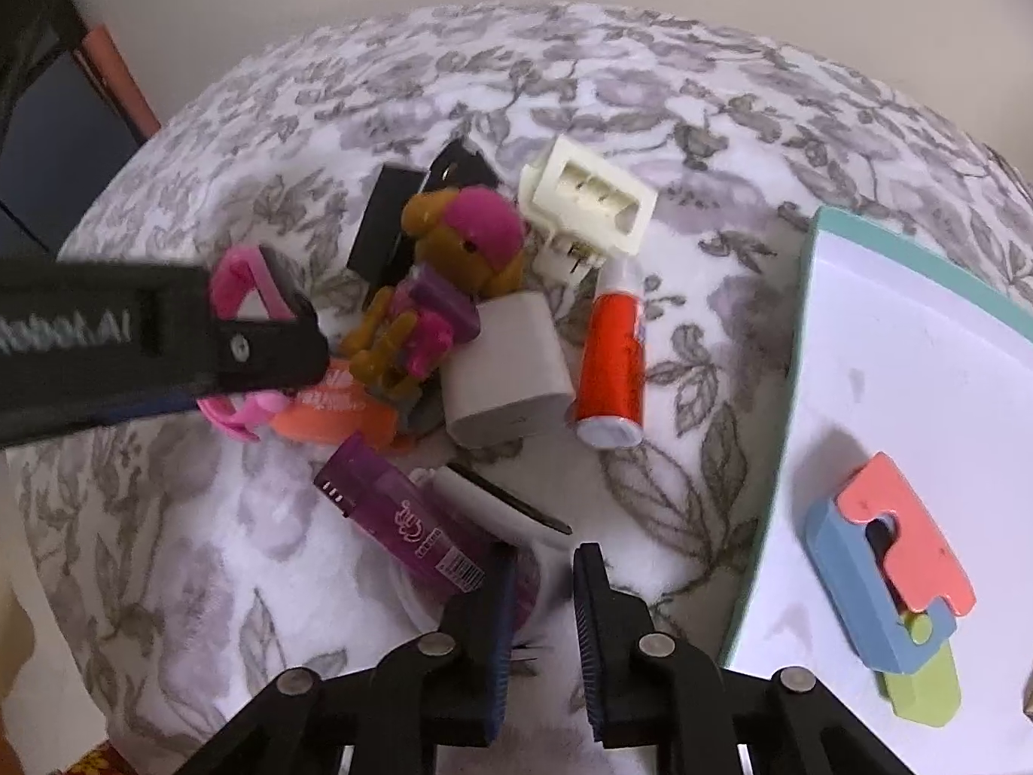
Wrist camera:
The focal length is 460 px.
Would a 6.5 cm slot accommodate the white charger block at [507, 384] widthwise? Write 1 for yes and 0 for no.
1
